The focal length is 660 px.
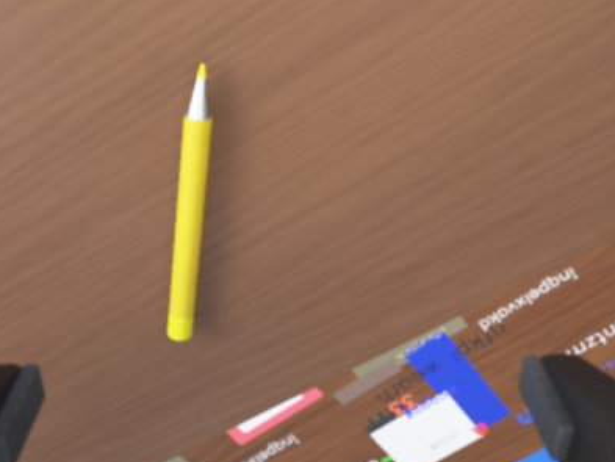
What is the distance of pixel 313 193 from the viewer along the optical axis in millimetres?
287

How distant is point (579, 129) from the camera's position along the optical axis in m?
0.280

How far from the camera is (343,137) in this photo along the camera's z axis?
27.5cm

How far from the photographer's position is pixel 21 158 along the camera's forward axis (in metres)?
0.272

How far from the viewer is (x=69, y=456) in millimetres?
350

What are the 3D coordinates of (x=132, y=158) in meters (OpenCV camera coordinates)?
(-0.073, -0.030, 0.275)

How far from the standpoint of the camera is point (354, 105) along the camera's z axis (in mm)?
269

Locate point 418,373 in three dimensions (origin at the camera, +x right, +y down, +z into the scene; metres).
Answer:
(0.055, 0.071, 0.336)

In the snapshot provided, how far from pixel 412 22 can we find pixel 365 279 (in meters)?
0.117

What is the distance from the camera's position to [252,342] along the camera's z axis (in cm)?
32.2

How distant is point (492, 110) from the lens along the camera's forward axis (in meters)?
0.274
